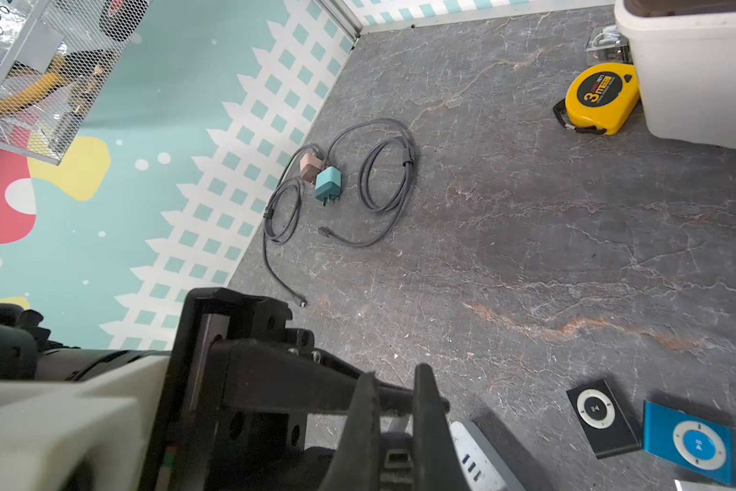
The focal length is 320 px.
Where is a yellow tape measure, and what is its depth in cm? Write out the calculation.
Location: (601, 97)
Edge pixels: (576, 78), (626, 118)
Span in the image = √((626 − 576)² + (118 − 78)²) = 64 px
True span ≈ 5.8 cm
Distance from the camera = focal length × true span / span in the image = 320 × 5.8 / 64 = 29.0 cm
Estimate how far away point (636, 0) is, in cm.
17.5
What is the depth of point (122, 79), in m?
0.54
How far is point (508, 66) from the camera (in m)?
0.40
